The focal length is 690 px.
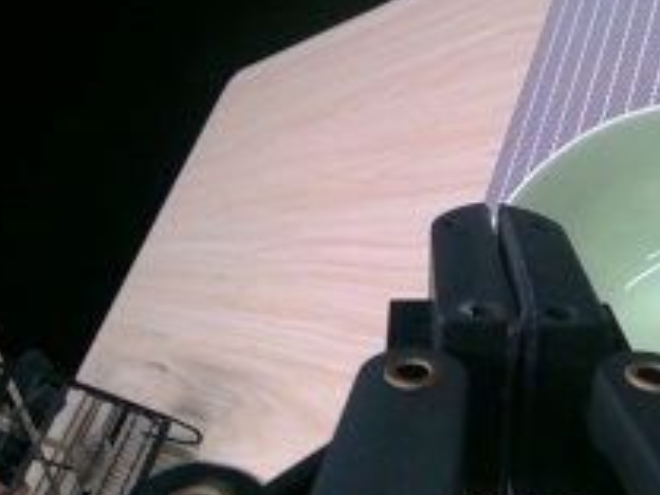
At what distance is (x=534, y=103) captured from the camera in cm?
35.9

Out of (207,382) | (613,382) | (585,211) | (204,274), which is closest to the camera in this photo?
(613,382)

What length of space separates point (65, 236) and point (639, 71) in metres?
1.176

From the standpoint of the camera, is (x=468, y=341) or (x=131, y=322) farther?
(x=131, y=322)

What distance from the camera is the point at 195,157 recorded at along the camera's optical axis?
789 mm

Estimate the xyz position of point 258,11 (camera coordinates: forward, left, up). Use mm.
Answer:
(1479, 150, 506)

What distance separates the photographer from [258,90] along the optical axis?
73.4 centimetres

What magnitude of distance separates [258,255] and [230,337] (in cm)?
6.7

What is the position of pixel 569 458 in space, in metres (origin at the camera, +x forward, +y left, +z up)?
(0.080, -0.028, -0.025)

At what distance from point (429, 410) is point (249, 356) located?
16.58 inches

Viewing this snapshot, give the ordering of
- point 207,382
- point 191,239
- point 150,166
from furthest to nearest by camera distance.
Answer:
point 150,166 > point 191,239 > point 207,382

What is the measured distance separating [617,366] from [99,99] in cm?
135.6

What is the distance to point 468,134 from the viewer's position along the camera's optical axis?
396mm

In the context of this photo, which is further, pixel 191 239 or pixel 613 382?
pixel 191 239

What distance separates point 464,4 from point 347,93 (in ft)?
0.409

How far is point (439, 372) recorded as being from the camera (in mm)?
72

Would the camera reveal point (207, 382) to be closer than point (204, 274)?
Yes

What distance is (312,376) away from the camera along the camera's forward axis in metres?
0.408

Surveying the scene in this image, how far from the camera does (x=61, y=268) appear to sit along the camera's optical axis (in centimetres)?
130.8

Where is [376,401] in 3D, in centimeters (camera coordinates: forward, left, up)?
(6.8, -0.5, -1.5)

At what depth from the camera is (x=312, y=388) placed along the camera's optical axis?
1.320ft

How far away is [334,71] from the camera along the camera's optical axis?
1.951 ft

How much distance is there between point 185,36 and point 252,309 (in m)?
1.031
